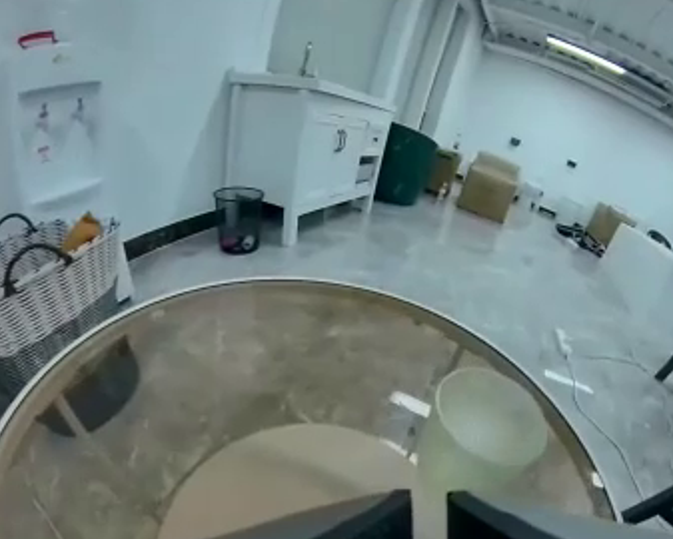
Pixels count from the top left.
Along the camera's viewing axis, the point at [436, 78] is 4.14m out.
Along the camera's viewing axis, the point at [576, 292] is 1.79m out.
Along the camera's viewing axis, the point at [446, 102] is 4.33m out.
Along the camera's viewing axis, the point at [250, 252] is 1.59m out.
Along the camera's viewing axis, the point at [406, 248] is 1.90m out.
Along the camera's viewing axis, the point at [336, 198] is 1.94m out.
